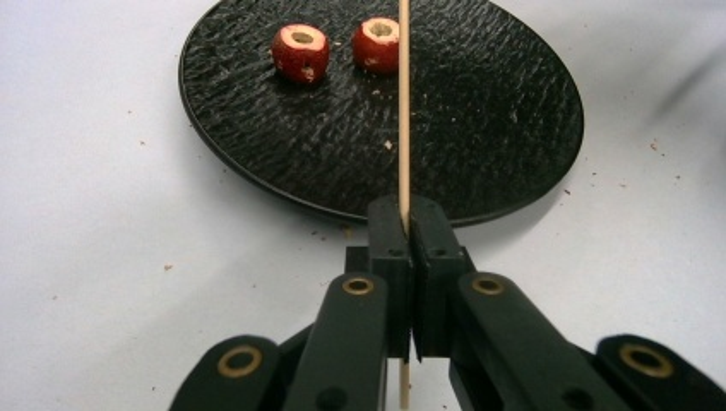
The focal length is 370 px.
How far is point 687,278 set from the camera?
0.166 m

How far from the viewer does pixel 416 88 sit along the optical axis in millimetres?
209

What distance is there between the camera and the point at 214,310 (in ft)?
0.444

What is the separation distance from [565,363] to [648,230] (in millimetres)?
171

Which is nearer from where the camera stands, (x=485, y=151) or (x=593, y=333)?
(x=593, y=333)

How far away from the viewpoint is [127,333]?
128 millimetres

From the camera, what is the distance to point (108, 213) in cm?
15.3

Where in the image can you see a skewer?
(403, 103)

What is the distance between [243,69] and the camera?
19.2 cm

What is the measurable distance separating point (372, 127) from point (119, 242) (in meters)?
0.121

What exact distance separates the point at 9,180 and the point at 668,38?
1.428 feet

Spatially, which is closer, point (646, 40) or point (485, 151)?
point (485, 151)

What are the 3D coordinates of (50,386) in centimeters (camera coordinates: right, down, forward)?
(-9.9, 5.7, 11.7)

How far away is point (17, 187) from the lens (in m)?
0.155

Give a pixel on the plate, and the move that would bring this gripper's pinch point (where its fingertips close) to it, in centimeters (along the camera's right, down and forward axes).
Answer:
[480,112], offset (5.4, -5.8, 8.7)

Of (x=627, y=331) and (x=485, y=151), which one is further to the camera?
(x=485, y=151)

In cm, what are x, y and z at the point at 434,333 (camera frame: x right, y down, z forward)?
(1.5, 2.7, 7.8)

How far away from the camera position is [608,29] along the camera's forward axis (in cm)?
29.3
